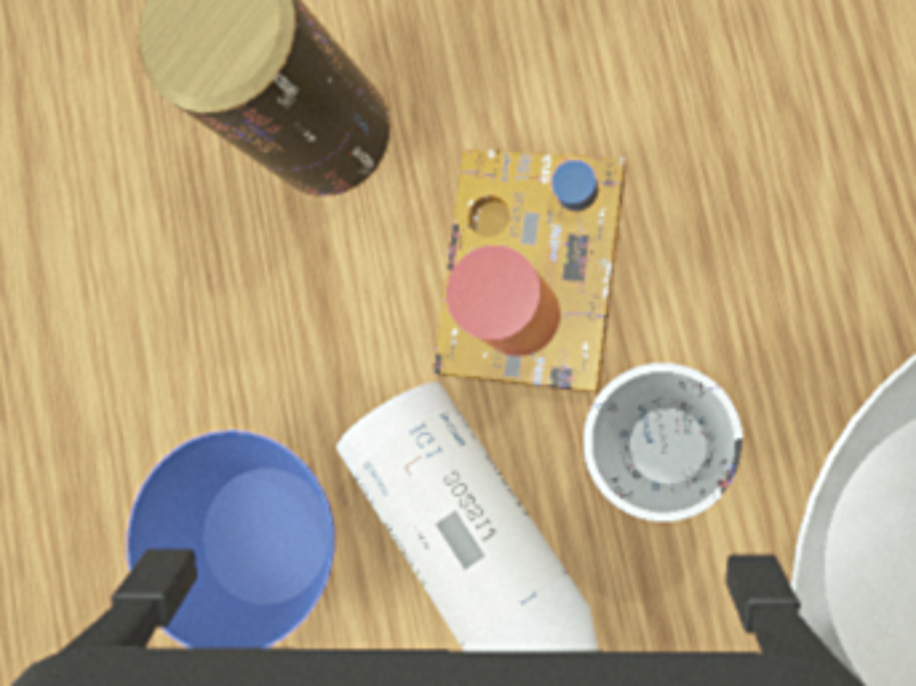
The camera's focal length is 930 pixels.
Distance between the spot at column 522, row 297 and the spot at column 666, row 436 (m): 0.103 m
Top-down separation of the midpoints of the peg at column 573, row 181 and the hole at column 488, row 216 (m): 0.044 m
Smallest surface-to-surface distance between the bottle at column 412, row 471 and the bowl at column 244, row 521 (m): 0.014 m
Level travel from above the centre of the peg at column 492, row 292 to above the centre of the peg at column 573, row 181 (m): 0.064 m
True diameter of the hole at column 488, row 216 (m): 0.021 m
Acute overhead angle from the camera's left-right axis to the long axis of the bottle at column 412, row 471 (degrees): 56°
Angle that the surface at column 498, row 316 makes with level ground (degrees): 0°
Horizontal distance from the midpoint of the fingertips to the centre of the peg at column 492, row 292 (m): 0.097 m
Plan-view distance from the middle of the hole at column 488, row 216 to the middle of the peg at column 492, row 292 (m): 0.050 m
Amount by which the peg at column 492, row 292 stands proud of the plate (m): 0.059 m
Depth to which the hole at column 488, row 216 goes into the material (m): 0.011 m
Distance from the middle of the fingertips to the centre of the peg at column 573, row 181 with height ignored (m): 0.148 m
